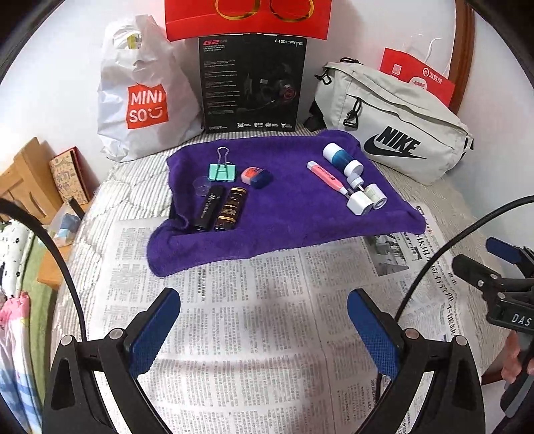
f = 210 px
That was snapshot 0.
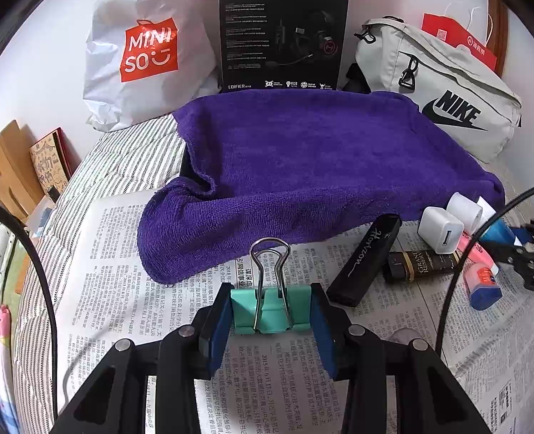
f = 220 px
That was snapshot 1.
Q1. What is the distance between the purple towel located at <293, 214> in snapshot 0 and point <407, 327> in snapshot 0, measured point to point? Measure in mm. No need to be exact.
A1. 212 millimetres

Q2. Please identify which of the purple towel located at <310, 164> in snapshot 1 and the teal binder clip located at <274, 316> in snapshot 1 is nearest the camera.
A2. the teal binder clip

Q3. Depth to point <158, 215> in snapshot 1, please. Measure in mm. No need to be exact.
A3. 113 millimetres

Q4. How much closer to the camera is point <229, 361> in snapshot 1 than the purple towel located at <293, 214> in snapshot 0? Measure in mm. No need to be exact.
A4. 183 millimetres

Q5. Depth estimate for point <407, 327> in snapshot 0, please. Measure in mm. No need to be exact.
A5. 179 millimetres

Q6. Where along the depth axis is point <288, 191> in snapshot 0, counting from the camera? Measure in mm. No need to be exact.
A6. 305 millimetres

